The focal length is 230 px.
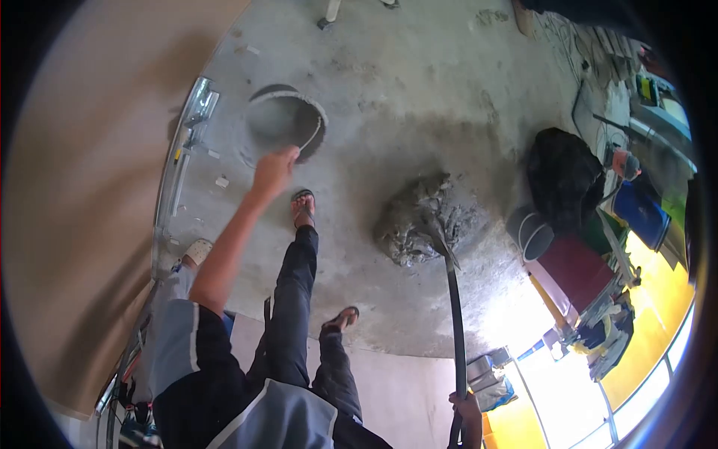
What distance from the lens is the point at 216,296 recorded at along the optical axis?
0.33m

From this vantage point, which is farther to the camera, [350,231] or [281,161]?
[350,231]

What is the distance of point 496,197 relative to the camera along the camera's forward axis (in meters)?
1.03

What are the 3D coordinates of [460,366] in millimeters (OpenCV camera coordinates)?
(313, 385, 525)

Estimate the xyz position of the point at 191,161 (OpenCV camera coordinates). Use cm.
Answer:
(-65.7, -29.0, 74.9)

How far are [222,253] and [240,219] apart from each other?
0.253 feet

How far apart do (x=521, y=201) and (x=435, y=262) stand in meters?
0.63

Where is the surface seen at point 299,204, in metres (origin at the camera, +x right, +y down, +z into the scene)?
(-0.210, -0.113, 0.918)

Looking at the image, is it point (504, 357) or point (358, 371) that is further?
point (504, 357)

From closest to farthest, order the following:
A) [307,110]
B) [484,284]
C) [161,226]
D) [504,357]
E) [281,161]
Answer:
[281,161], [307,110], [161,226], [484,284], [504,357]

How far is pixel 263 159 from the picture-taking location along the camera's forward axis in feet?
1.41

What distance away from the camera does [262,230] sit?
3.422ft

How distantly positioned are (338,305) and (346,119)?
101.1 centimetres

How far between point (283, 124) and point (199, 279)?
0.54m

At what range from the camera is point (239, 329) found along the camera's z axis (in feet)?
3.80

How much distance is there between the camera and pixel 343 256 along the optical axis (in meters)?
1.11

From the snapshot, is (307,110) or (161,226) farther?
(161,226)

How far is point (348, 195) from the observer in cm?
95.3

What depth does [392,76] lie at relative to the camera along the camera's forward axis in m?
0.71

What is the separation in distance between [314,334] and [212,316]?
1310 millimetres

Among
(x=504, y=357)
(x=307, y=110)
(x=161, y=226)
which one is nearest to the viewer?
(x=307, y=110)

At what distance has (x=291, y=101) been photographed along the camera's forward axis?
0.62 m

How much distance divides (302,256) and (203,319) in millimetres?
579
